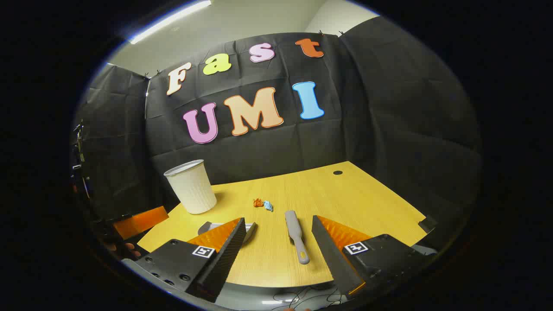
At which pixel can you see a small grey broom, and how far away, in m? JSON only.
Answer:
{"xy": [296, 235], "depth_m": 0.349}

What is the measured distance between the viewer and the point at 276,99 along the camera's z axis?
93.7 cm

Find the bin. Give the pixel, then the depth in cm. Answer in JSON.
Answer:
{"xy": [191, 186], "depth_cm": 60.4}

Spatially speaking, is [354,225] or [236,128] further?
[236,128]

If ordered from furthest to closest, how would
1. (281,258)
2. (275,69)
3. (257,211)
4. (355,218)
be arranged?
(275,69)
(257,211)
(355,218)
(281,258)

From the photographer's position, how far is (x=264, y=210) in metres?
0.619

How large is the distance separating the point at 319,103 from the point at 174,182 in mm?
1134

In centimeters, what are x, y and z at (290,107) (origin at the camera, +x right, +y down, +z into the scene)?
(10.1, -43.3, 95.8)

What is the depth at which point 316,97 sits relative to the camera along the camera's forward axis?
941 millimetres

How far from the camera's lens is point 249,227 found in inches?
17.85

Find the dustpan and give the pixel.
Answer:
(207, 226)

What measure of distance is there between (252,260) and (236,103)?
1.063 m

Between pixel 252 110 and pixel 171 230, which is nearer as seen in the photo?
pixel 171 230

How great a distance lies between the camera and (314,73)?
88.4cm

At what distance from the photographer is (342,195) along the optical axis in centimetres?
61.9

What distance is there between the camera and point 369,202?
489mm

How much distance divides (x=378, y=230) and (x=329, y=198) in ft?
1.063

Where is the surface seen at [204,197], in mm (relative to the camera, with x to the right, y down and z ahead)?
(-403, 239, 654)

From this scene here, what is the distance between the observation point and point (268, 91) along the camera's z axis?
91.5cm

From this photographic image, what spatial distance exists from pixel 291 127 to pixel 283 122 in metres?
0.080
